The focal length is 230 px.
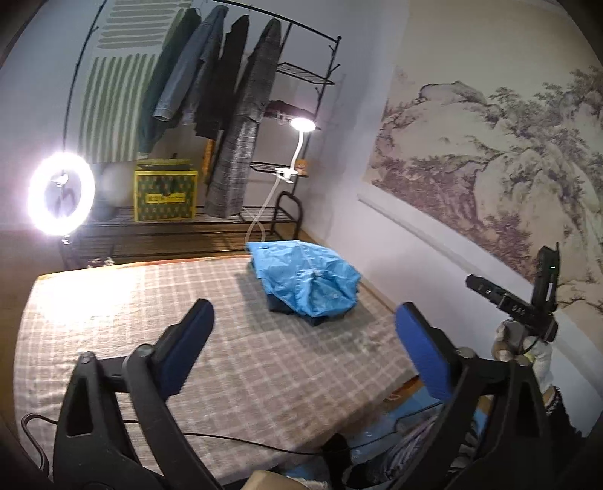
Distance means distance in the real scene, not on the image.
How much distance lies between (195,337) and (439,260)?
1272 mm

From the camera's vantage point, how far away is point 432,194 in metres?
1.09

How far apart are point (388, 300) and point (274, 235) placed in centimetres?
101.7

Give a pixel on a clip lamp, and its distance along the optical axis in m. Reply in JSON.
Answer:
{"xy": [301, 124], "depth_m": 1.023}

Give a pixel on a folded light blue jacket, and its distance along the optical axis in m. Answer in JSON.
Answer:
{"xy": [307, 281], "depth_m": 0.671}

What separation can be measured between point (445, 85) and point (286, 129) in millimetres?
1167

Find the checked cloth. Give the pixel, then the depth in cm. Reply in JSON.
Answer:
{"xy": [150, 301], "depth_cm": 52.7}

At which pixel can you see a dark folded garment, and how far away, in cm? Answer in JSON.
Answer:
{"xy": [280, 305], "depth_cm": 64.5}

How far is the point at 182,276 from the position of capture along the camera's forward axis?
66.1 cm

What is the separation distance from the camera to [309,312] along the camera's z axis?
607 mm

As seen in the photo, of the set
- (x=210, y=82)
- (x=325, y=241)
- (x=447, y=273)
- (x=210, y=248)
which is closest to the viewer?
(x=210, y=82)

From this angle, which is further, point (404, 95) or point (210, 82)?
point (404, 95)

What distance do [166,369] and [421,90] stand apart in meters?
1.56

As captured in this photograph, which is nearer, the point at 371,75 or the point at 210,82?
the point at 210,82

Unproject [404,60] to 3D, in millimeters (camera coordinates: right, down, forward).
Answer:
(699, -1216, 1087)

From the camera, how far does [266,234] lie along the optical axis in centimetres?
185.5

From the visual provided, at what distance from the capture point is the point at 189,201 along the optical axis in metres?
1.10

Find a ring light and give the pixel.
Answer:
[62,194]

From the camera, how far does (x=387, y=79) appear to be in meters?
1.25

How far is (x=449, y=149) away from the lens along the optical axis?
0.96 m

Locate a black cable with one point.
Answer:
[233,439]

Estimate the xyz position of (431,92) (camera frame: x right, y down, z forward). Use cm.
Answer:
(76.2, -86.3, 98.4)

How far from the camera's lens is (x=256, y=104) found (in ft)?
2.82
